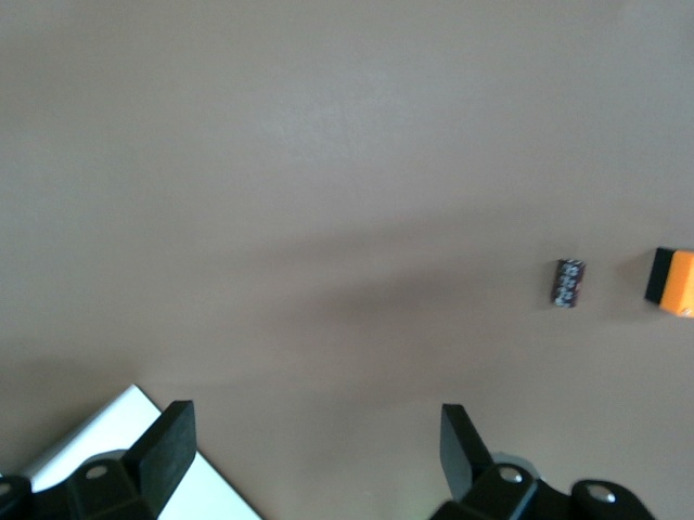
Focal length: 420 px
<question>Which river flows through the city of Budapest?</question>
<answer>The Danube</answer>
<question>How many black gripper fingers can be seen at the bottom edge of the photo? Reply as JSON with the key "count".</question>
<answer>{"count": 2}</answer>
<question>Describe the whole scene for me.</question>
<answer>A mostly bare, greyish-beige surface fills the view, with a small dark patterned cylinder and an orange and black object towards the right. Black gripper parts reach in from the bottom, and the corner of something bright white shows at the lower left.</answer>
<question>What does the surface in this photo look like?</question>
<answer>It is a plain, smooth, greyish-beige surface with soft shadows and faint reflections.</answer>
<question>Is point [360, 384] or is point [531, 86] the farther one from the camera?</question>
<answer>point [360, 384]</answer>
